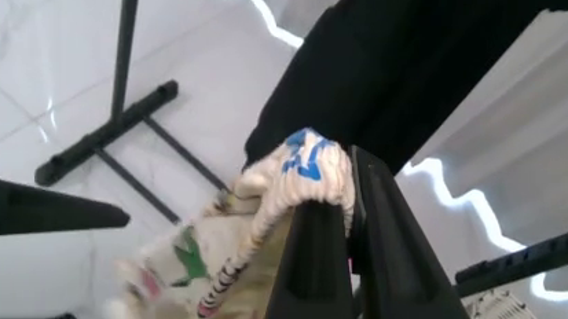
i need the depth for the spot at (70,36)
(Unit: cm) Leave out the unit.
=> 113.3
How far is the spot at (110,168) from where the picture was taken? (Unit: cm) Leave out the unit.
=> 102.0
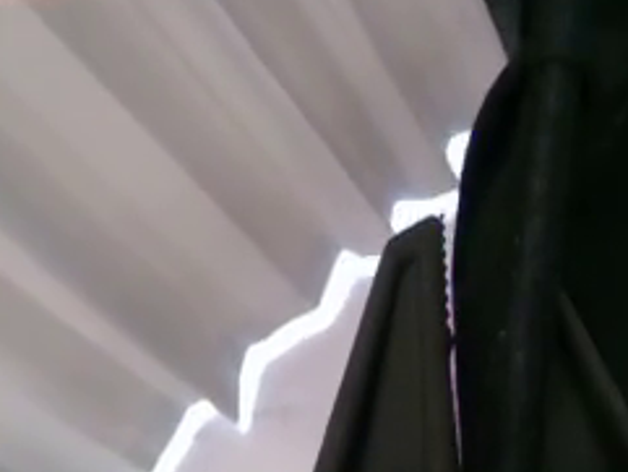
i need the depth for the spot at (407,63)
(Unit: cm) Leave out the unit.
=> 143.8
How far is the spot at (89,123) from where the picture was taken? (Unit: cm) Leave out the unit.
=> 118.4
